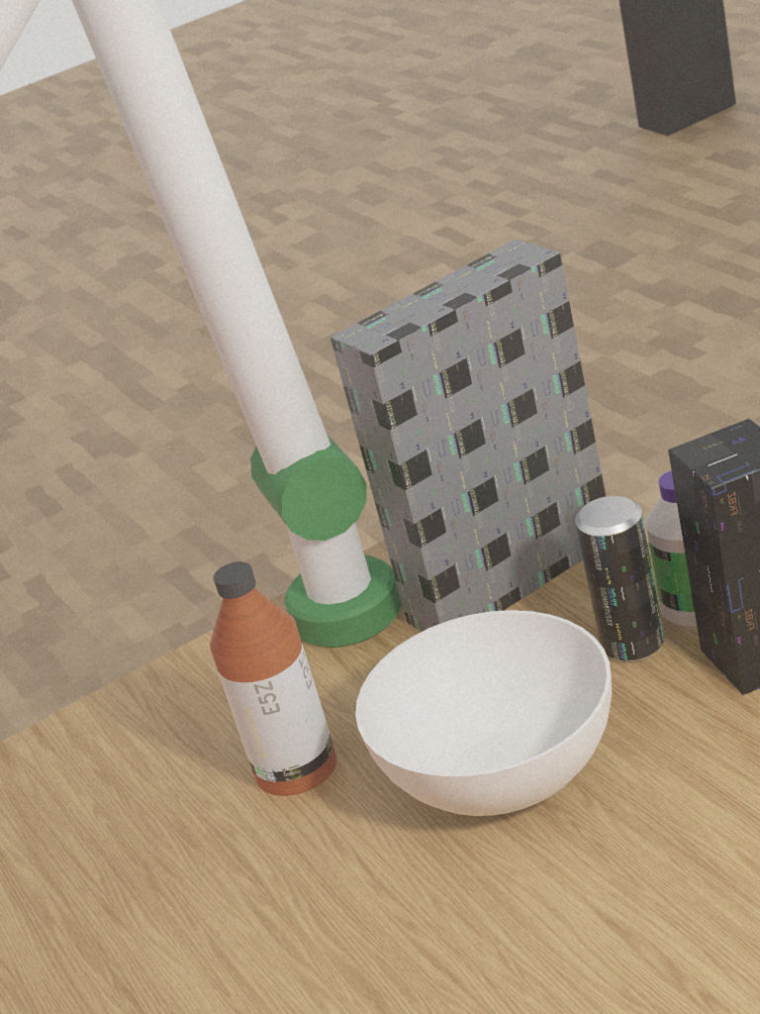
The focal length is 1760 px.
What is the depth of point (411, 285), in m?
3.704
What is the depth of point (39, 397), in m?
3.655
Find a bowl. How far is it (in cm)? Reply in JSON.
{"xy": [487, 710], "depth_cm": 140.7}
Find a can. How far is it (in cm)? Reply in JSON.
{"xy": [619, 578], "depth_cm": 139.1}
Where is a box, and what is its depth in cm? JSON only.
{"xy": [474, 433], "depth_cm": 145.4}
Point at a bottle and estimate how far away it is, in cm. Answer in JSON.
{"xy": [269, 687], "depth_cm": 134.0}
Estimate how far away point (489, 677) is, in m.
1.412
